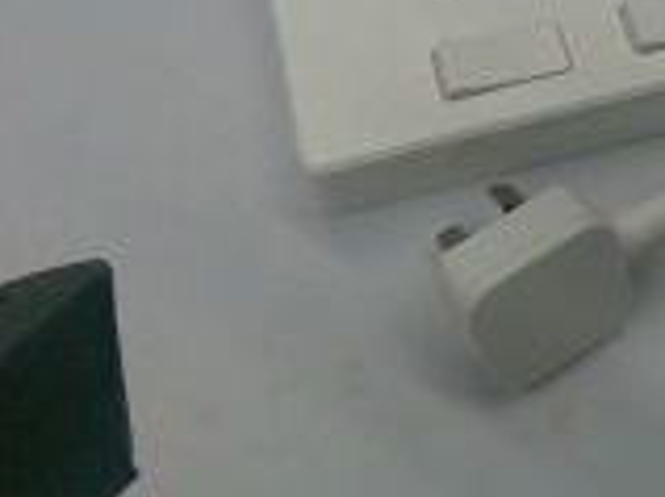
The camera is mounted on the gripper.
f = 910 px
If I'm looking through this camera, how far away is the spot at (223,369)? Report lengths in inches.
It's roughly 8.6 inches from the lens.
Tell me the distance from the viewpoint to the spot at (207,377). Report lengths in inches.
Somewhere near 8.6 inches.
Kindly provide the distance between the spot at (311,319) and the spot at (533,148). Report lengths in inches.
Around 2.6 inches.
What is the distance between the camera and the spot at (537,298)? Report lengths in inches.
The camera is 7.0 inches from the spot at (537,298).
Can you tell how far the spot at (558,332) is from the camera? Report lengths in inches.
It's 7.4 inches away.
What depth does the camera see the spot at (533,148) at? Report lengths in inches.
8.2 inches or so.
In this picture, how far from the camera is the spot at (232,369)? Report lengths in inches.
The depth is 8.5 inches.
